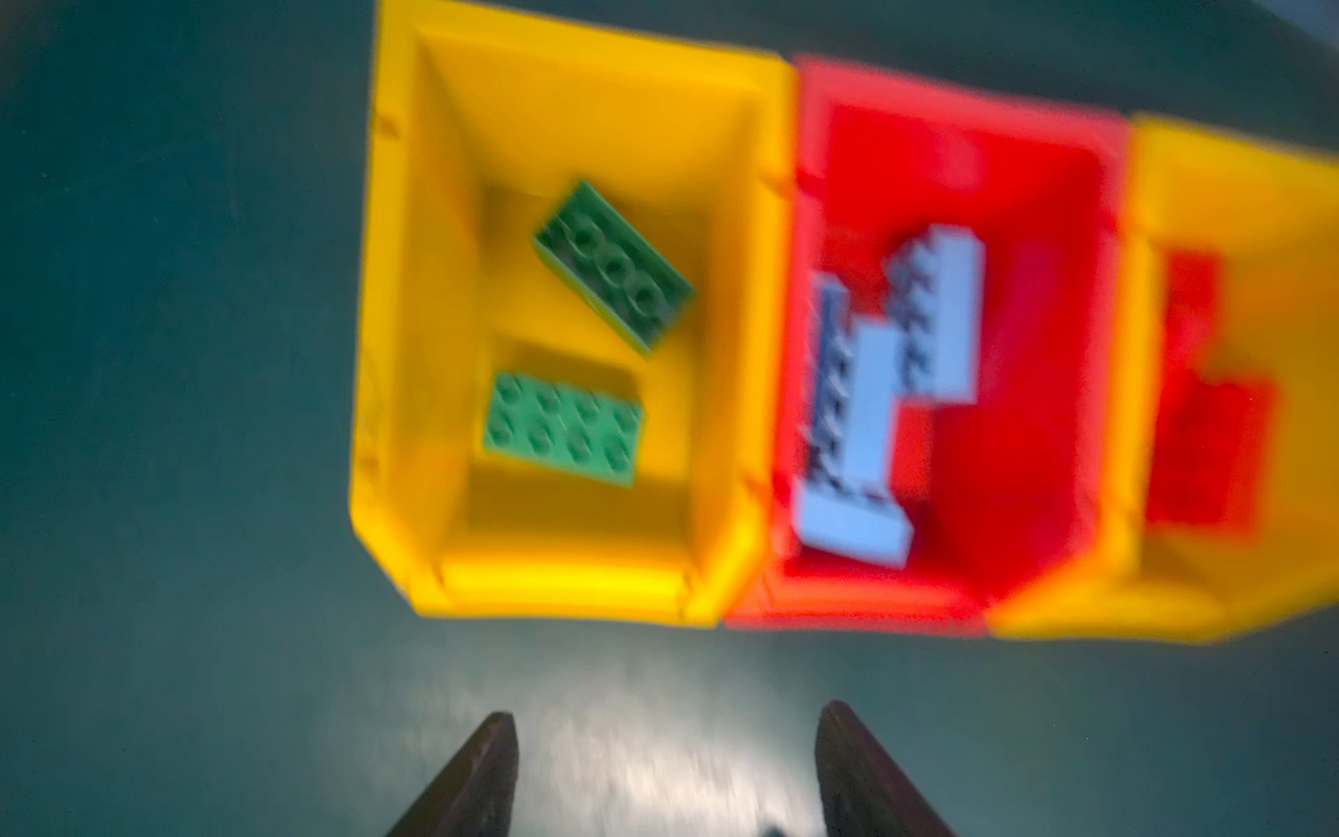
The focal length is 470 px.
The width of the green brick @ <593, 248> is 3.6 centimeters.
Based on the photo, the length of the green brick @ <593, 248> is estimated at 6.7 centimeters.
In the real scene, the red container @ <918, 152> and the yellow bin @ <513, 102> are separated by 15.0 centimeters, point to point.
